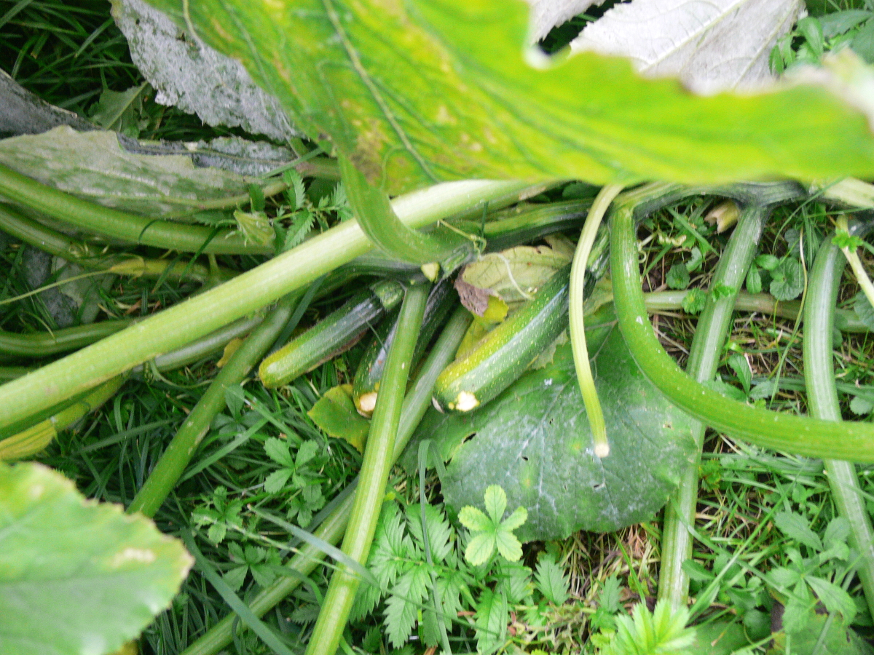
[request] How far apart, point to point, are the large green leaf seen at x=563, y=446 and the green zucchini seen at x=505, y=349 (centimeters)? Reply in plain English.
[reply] The straight-line distance between the large green leaf seen at x=563, y=446 and the green zucchini seen at x=505, y=349 is 9.7 cm.
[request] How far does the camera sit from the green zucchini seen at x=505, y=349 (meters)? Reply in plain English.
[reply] The camera is separated from the green zucchini seen at x=505, y=349 by 0.667 m.
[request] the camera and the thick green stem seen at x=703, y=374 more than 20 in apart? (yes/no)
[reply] yes
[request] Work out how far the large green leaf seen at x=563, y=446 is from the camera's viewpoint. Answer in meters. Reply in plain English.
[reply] In camera coordinates, the large green leaf seen at x=563, y=446 has a depth of 0.684 m.
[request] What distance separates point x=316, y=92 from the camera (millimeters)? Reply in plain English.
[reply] The camera sees point x=316, y=92 at a depth of 415 mm.
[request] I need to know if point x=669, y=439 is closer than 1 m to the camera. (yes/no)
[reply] yes
